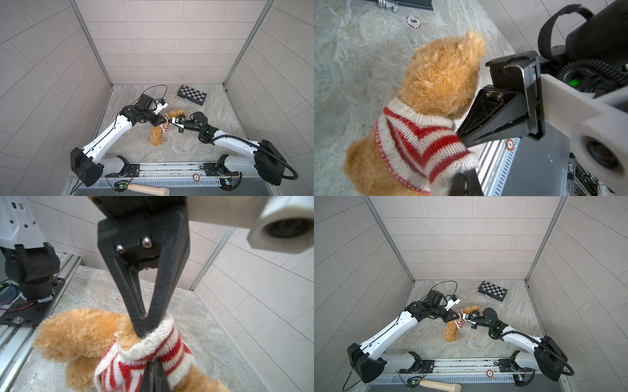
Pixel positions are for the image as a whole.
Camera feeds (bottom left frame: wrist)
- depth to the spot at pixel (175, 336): 0.086 m.
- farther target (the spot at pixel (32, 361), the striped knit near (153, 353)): The spot at pixel (32, 361).
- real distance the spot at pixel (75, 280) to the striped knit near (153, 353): 0.490 m.
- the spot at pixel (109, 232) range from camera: 0.078 m.
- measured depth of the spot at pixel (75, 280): 0.441 m.
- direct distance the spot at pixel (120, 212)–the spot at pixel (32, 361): 0.325 m.
